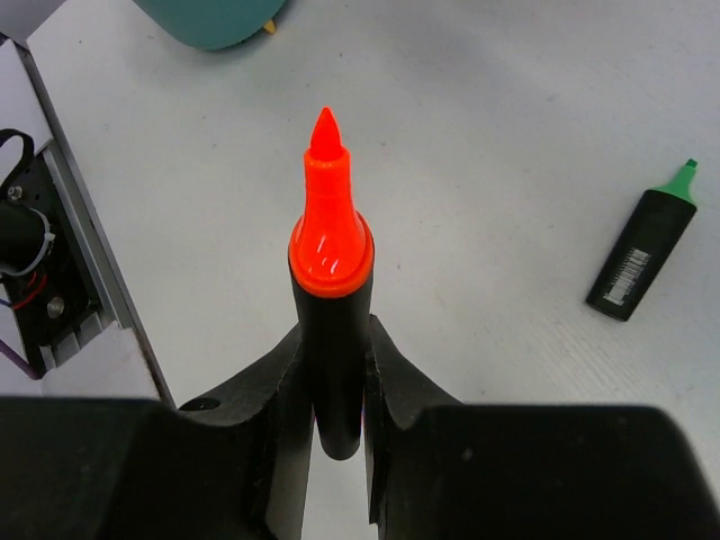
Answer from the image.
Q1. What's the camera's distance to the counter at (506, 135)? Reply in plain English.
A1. Its depth is about 29.5 centimeters.

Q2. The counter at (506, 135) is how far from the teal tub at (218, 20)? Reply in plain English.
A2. approx 24.7 centimeters

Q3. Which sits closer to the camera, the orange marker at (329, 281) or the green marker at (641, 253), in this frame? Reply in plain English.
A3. Closer: the orange marker

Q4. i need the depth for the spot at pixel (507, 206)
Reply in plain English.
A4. The spot at pixel (507, 206) sits about 28.5 centimeters away.

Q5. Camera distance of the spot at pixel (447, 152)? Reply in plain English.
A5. About 30.7 centimeters from the camera.

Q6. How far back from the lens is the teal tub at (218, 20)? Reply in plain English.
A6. Somewhere near 35.2 centimeters.

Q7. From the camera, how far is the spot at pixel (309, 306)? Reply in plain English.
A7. The spot at pixel (309, 306) sits about 8.5 centimeters away.

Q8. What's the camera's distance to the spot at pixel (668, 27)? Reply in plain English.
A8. The spot at pixel (668, 27) sits about 27.5 centimeters away.

